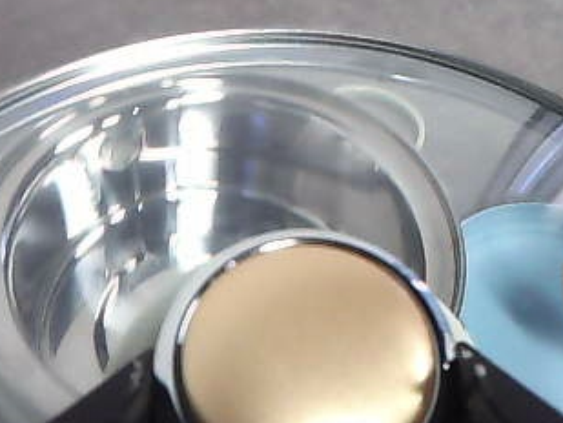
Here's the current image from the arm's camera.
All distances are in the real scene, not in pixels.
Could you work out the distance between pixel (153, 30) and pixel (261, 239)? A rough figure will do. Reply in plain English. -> Roughly 596 mm in a straight line.
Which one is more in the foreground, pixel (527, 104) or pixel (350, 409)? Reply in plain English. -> The nearer one is pixel (350, 409).
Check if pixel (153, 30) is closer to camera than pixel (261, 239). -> no
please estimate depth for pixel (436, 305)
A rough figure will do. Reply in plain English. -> Estimated at 117 mm.
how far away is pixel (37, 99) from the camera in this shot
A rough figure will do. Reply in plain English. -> It's 189 mm away.
